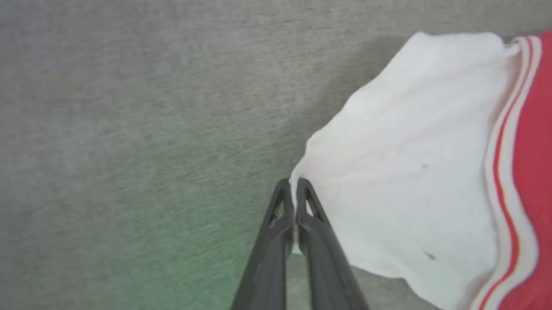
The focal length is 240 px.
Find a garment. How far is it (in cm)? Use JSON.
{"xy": [390, 164], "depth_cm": 11.3}
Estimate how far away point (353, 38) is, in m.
0.123
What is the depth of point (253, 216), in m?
0.111
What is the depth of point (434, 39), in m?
0.115
